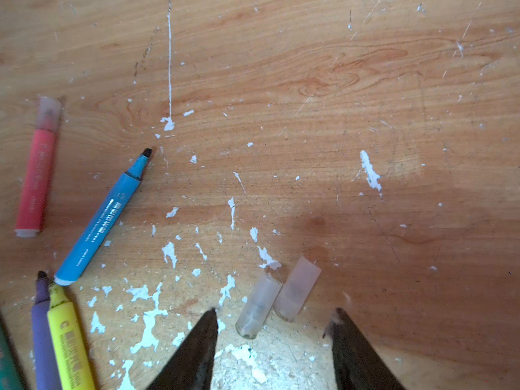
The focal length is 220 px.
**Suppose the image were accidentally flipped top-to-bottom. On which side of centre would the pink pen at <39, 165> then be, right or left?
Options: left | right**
left

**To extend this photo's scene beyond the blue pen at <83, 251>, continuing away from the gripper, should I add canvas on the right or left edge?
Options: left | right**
left

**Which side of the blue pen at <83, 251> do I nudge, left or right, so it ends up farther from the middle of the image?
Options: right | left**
right

